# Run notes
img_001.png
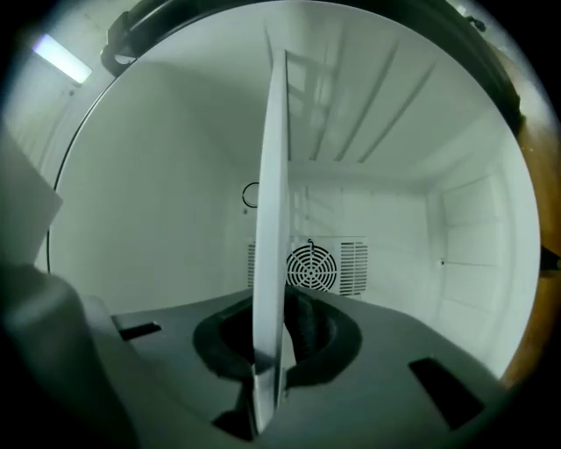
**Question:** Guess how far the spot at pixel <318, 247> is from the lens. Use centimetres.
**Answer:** 19.8 cm.

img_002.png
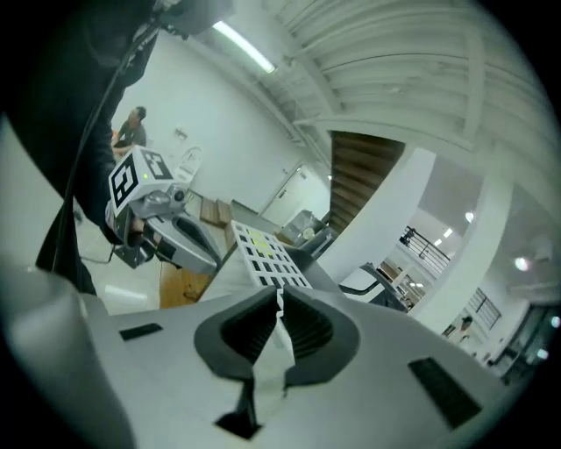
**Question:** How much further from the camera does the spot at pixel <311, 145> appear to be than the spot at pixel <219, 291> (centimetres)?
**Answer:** 239.9 cm.

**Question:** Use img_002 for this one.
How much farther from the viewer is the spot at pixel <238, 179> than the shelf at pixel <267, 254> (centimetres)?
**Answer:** 296.3 cm.

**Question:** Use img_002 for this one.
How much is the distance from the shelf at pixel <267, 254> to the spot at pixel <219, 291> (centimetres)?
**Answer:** 21.7 cm.

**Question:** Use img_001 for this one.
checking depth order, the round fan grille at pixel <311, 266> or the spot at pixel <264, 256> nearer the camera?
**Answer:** The spot at pixel <264, 256>.

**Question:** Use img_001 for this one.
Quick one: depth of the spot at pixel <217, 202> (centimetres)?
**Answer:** 19.5 cm.

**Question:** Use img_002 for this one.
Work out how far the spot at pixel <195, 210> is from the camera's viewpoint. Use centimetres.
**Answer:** 269.1 cm.

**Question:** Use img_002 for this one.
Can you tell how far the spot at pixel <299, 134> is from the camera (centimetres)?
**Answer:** 271.7 cm.

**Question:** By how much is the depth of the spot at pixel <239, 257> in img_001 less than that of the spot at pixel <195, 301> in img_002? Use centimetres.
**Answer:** 33.4 cm.

